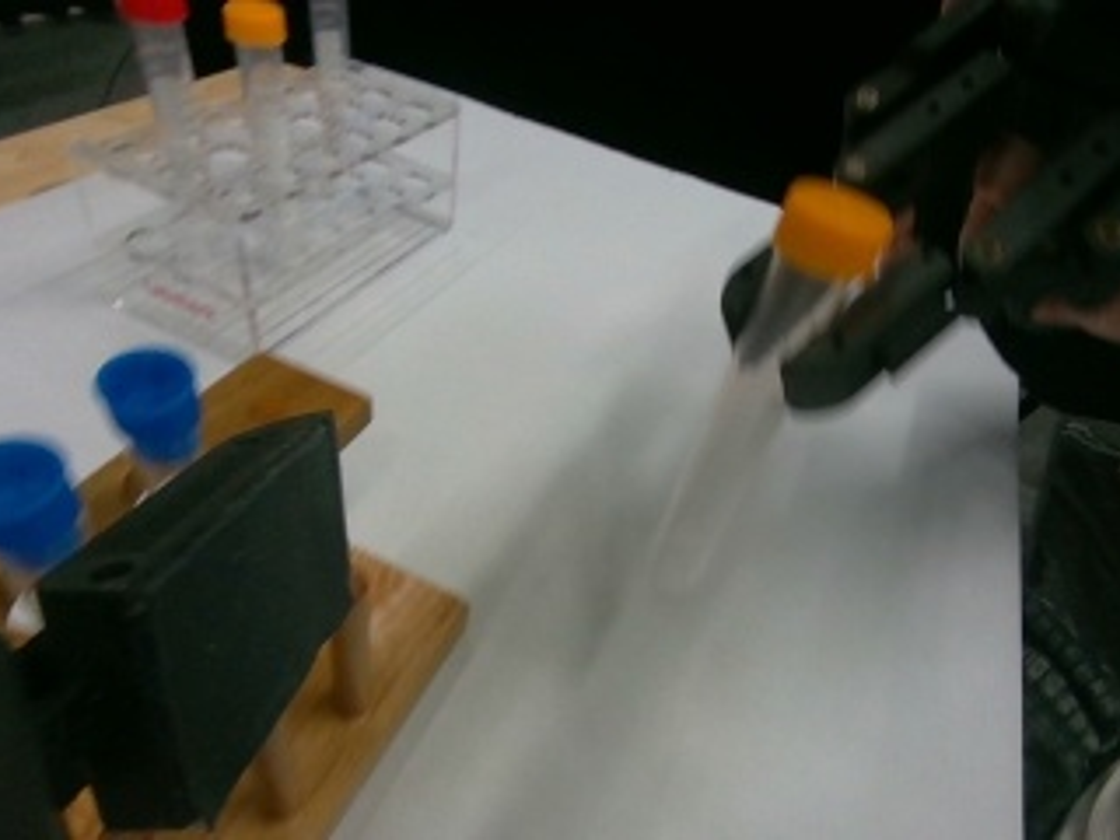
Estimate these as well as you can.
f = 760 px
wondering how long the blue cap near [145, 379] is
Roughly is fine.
It comes to about 21 millimetres.
